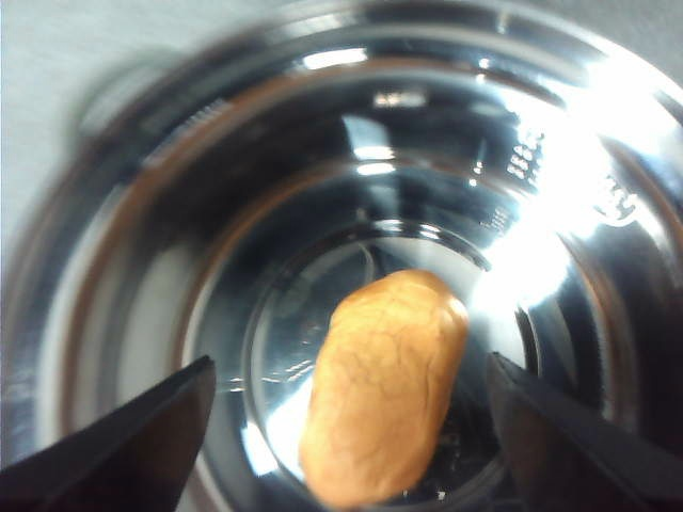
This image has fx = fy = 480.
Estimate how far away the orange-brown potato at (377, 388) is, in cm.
16.6
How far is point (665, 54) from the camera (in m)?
0.286
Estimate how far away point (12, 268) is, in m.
0.167
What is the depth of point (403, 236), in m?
0.244
